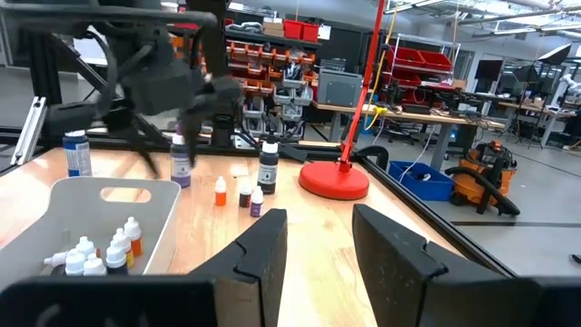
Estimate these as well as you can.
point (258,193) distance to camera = 45.7 cm.
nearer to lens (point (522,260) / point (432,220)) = Point (432,220).
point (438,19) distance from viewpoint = 490.7 cm.
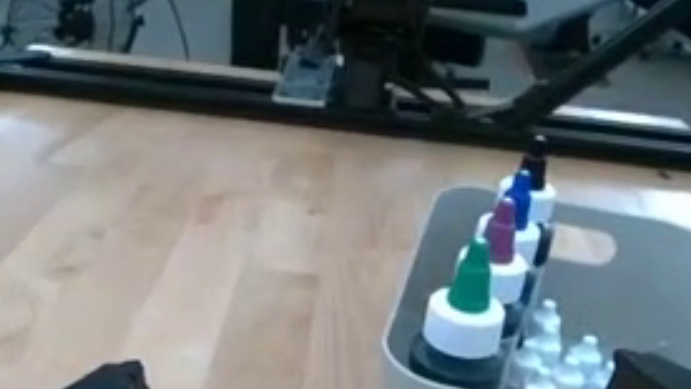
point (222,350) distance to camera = 41.8 cm.
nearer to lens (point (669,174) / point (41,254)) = Point (41,254).
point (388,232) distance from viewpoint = 57.0 cm.
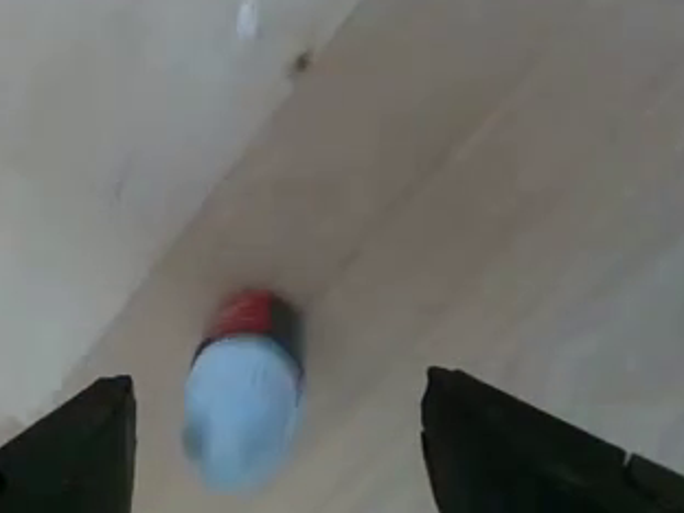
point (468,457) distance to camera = 9.4 cm.
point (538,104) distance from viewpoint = 12.6 cm.
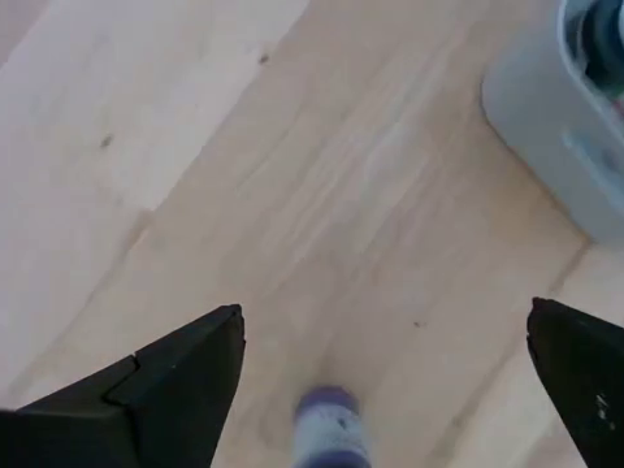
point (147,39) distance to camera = 20.1 cm.
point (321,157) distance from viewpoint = 20.7 cm.
